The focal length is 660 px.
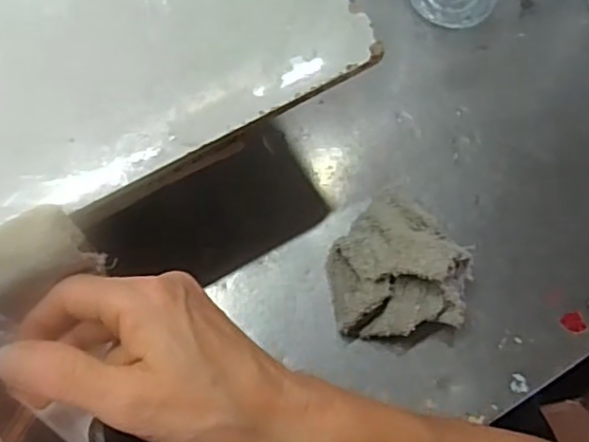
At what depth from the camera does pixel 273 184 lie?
0.460 metres

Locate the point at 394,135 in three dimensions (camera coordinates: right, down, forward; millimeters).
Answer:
(70, -60, 467)

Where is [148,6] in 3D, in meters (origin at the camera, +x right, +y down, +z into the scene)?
(-0.077, -0.113, 0.345)

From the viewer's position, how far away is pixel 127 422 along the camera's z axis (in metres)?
0.245

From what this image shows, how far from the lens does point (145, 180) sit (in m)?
0.320

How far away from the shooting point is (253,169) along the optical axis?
45.9 centimetres

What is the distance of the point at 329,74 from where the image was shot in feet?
1.139

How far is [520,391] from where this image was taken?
0.420 metres

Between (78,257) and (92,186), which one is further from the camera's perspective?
(92,186)

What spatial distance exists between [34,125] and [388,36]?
0.279 metres

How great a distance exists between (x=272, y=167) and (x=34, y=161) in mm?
182

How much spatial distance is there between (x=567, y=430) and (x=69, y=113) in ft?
2.075

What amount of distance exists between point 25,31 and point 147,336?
18.3cm

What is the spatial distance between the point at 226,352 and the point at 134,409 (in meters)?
0.042

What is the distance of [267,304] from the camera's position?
1.393ft

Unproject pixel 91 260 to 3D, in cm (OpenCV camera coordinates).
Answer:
(-8.9, 1.7, 28.6)

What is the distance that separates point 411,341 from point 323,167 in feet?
0.430

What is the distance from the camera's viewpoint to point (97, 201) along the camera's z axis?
31.3 cm

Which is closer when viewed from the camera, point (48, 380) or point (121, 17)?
point (48, 380)

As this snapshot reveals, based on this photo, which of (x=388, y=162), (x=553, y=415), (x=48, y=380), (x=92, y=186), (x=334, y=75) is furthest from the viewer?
(x=553, y=415)

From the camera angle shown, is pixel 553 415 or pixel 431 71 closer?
pixel 431 71

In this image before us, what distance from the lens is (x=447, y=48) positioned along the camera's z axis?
1.640ft

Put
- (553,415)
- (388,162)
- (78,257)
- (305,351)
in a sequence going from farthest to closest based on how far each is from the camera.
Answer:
(553,415) → (388,162) → (305,351) → (78,257)
